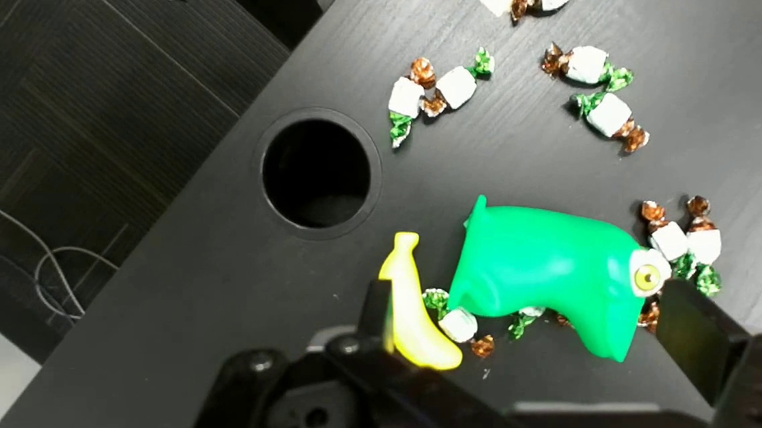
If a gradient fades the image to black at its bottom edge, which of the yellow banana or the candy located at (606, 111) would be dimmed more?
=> The yellow banana
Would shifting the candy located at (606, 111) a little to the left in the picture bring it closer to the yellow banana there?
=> Yes
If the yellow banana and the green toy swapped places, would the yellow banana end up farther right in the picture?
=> Yes
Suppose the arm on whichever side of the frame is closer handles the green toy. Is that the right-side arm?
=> Yes
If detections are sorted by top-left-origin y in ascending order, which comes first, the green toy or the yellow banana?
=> The green toy
